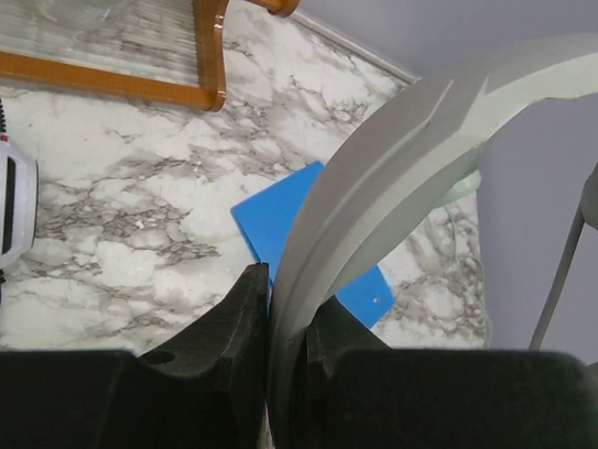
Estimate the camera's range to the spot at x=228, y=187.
Approx. 492 mm.
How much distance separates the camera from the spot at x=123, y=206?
Approx. 416 mm.
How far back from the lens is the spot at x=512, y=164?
Approx. 836 mm.
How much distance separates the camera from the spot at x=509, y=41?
Approx. 661 mm.
